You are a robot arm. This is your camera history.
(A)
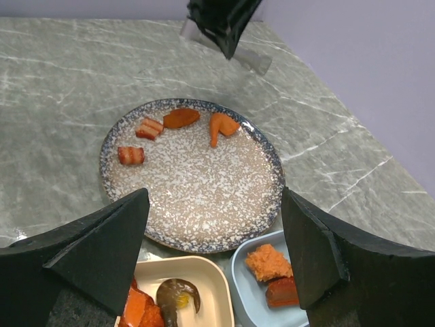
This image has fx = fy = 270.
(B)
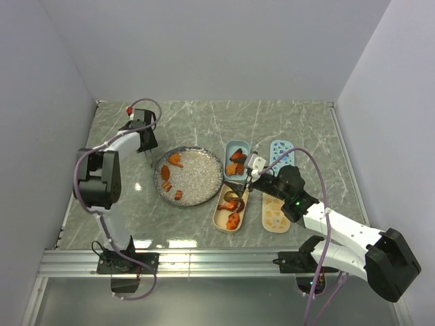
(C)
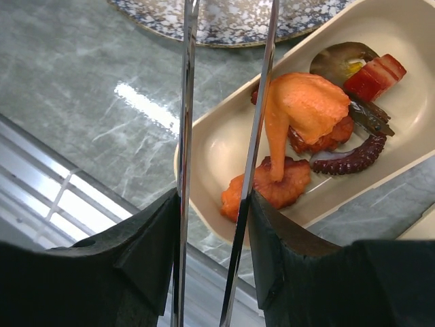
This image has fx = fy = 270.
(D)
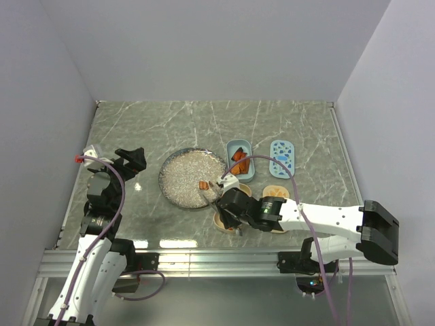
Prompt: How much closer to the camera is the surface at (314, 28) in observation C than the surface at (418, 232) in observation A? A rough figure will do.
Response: 0.27 m

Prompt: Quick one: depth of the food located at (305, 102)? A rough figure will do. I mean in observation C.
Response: around 0.16 m

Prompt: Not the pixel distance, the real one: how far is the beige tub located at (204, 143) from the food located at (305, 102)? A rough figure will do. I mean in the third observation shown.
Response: around 0.09 m

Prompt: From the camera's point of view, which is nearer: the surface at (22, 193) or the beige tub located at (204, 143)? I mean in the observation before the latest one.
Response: the beige tub located at (204, 143)

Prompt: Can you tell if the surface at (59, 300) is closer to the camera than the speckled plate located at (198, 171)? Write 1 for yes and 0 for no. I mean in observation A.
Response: 1

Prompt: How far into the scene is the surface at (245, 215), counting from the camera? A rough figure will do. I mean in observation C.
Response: around 0.14 m

